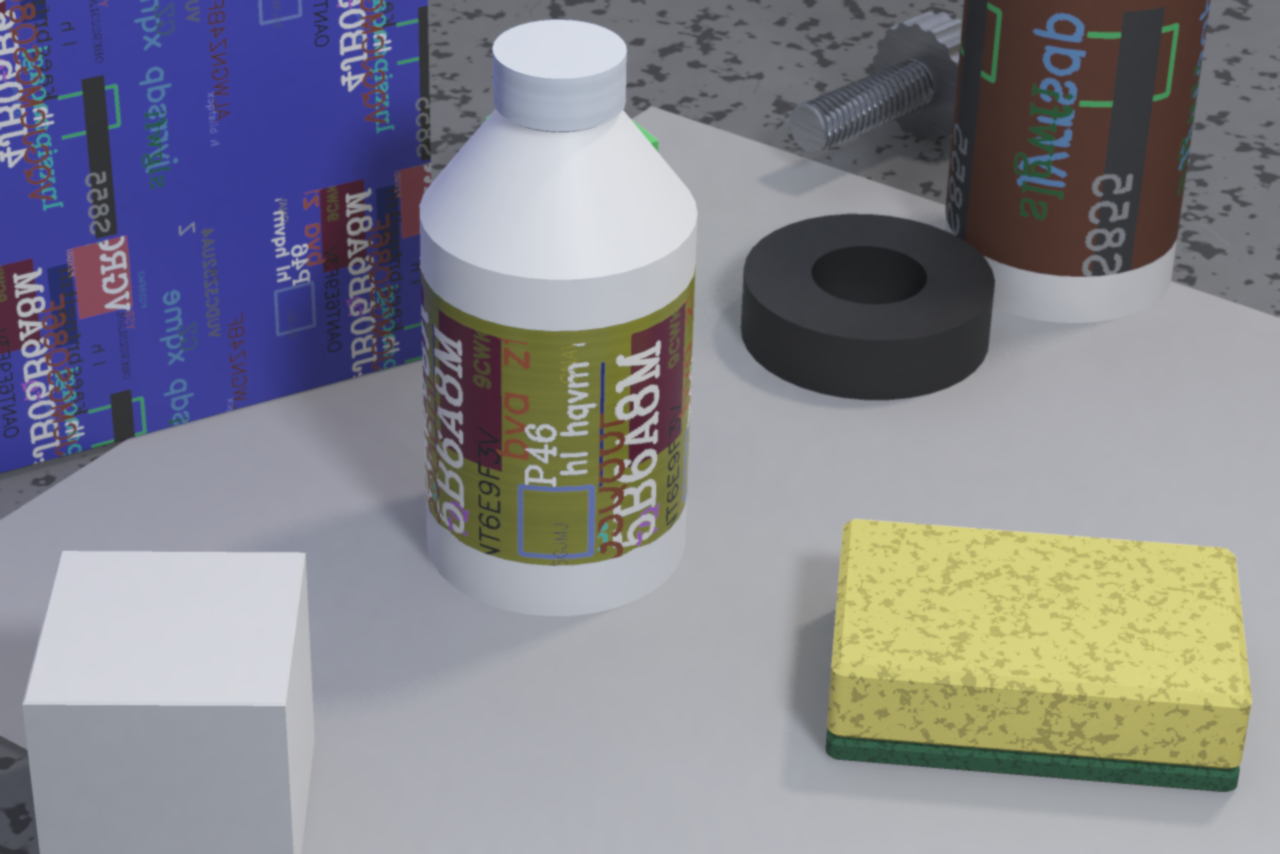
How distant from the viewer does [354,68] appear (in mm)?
743

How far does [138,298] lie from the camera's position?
745 millimetres

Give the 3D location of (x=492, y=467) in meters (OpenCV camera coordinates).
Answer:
(-0.034, 0.009, 0.686)

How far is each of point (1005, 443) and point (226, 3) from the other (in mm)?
232

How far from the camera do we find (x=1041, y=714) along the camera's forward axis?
64.8 centimetres

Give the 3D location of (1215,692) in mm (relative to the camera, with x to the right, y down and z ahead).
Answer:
(126, 58, 643)

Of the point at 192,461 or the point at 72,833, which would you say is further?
the point at 192,461

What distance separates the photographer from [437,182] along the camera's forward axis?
0.68m

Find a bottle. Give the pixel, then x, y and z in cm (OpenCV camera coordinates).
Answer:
[557, 338], at (-1.9, -2.0, 66.2)

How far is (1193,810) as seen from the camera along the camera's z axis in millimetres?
651

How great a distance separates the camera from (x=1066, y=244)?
31.96 inches

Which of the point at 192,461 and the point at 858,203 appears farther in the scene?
the point at 858,203

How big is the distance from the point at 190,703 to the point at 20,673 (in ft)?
0.35

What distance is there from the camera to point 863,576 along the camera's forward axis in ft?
2.22

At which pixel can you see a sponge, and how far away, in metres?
[1039, 656], 0.652 metres

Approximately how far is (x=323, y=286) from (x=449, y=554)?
0.10 metres

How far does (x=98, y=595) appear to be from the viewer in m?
0.62

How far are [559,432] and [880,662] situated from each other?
0.302ft

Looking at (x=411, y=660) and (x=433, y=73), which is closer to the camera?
(x=411, y=660)
